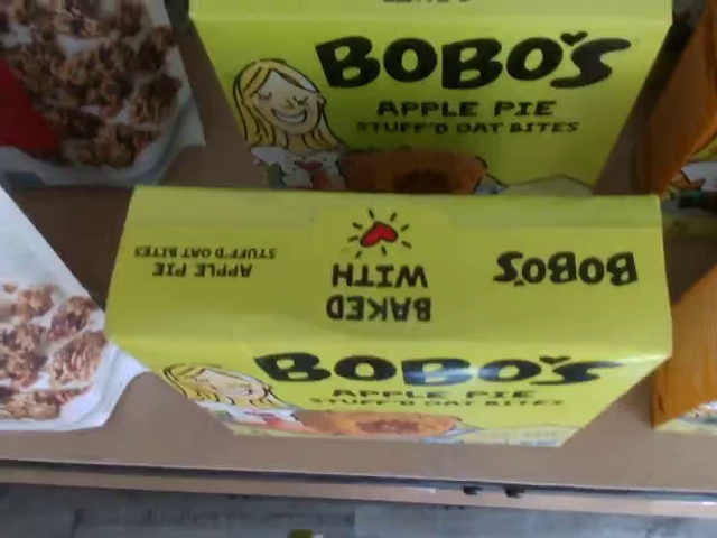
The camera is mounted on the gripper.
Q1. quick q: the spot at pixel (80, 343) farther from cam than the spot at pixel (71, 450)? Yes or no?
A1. No.

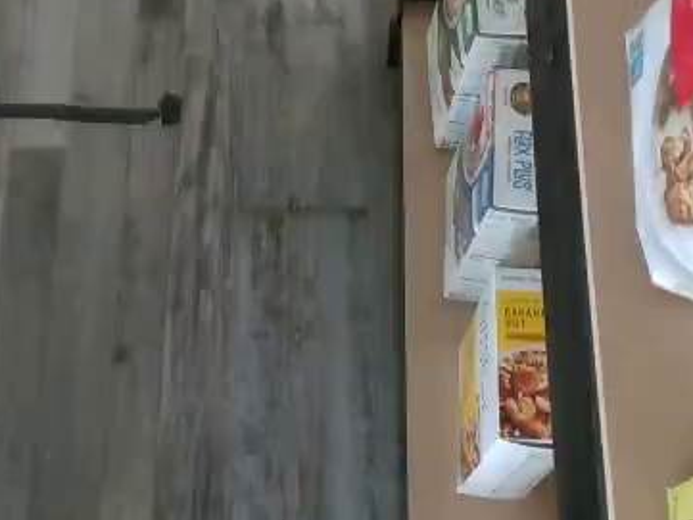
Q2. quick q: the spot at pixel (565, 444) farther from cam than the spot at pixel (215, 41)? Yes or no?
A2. No.

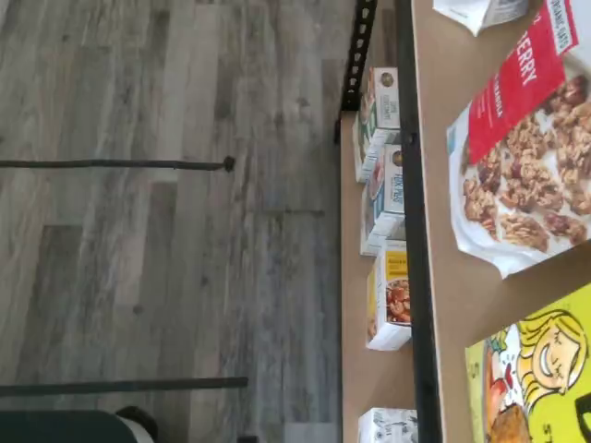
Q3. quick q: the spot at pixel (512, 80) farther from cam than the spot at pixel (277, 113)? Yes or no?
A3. No.

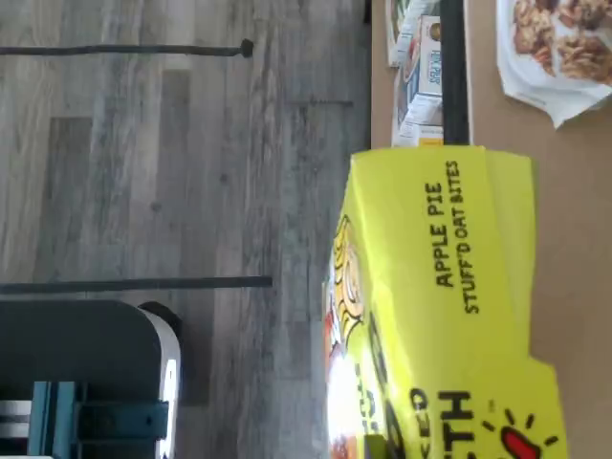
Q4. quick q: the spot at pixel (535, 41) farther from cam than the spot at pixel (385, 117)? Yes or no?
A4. No.

